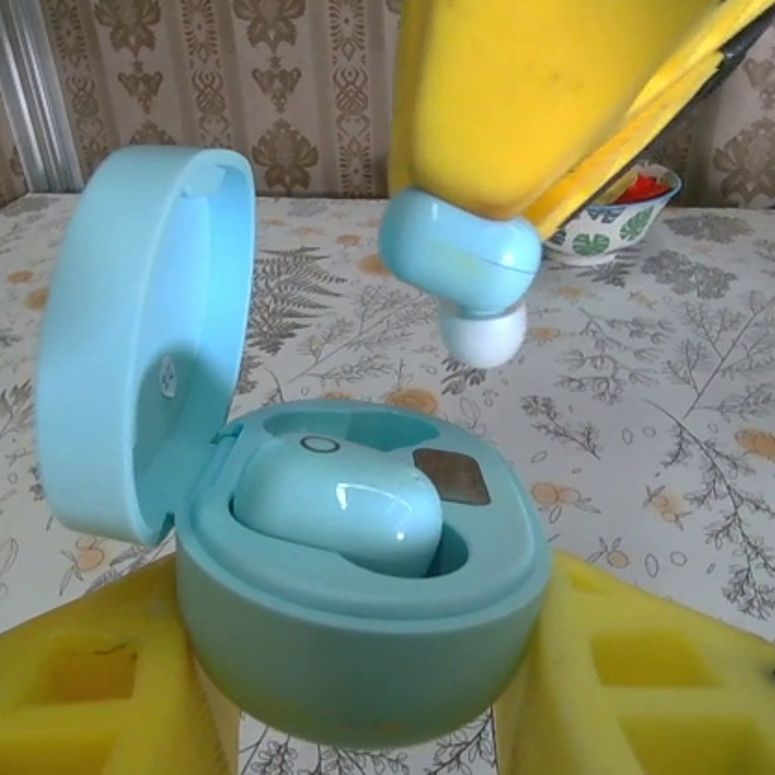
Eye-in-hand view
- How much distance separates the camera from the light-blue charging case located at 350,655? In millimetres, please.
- 59 mm
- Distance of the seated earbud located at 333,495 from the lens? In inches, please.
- 2.7 in
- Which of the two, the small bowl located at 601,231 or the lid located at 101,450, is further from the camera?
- the small bowl
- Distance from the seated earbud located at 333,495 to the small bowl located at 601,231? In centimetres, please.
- 43.6 cm
